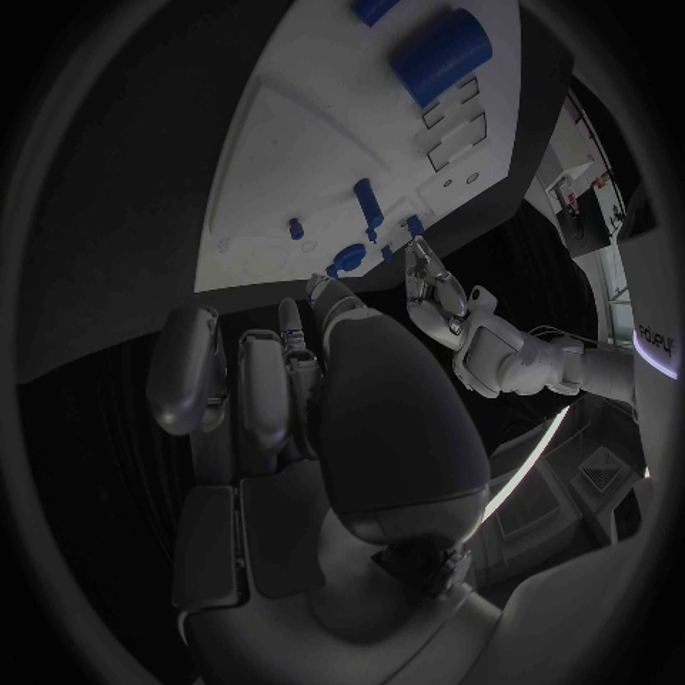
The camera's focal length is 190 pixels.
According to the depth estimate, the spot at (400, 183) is 0.196 m from the camera.
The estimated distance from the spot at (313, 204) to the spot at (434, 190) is 0.181 m.
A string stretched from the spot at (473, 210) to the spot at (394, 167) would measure 0.319 m.
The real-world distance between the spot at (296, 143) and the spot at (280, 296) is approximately 0.299 m.
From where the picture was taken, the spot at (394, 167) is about 0.169 m away.
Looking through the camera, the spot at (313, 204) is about 0.163 m away.
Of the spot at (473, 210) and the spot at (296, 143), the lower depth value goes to the spot at (296, 143).
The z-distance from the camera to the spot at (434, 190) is 0.217 m.
